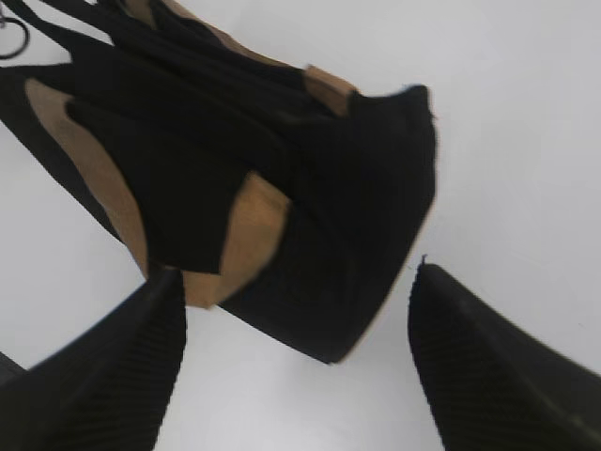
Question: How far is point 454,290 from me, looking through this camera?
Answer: ~4.1 inches

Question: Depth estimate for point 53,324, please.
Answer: ~15.0 inches

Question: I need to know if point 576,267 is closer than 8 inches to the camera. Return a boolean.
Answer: False

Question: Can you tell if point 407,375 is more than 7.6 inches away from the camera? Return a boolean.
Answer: True

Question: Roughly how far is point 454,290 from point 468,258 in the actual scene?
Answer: ~10.6 inches

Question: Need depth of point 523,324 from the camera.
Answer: ~13.3 inches

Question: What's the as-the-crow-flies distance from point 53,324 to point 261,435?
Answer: ~7.6 inches

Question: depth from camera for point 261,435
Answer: ~13.1 inches

